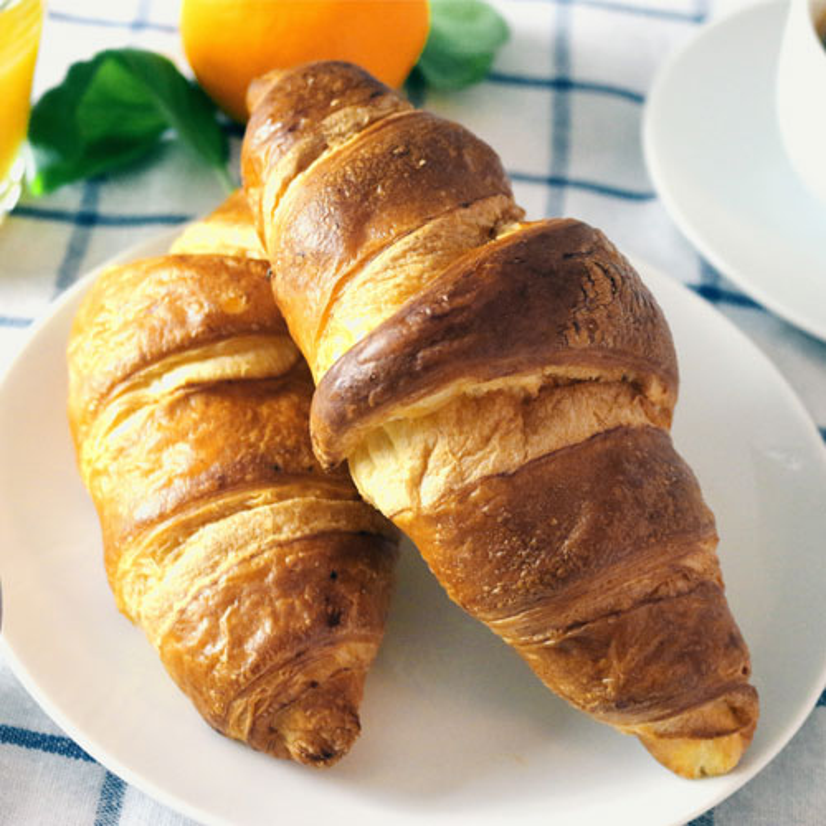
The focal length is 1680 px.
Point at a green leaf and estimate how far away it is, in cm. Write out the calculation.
Position in the image: (118, 118)
Endpoints: (28, 136), (208, 99)
Span in the image = √((208 − 28)² + (136 − 99)²) = 184 px
True span ≈ 4.8 cm
Distance = focal length × true span / span in the image = 1680 × 4.8 / 184 = 43.8 cm
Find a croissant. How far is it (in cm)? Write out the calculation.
Position in the image: (499, 405)
Endpoints: (286, 73), (727, 767)
Span in the image = √((727 − 286)² + (767 − 73)²) = 822 px
True span ≈ 15.0 cm
Distance = focal length × true span / span in the image = 1680 × 15.0 / 822 = 30.7 cm
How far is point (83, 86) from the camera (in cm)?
43.3
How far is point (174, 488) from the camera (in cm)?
32.4
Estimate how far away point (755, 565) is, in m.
0.349
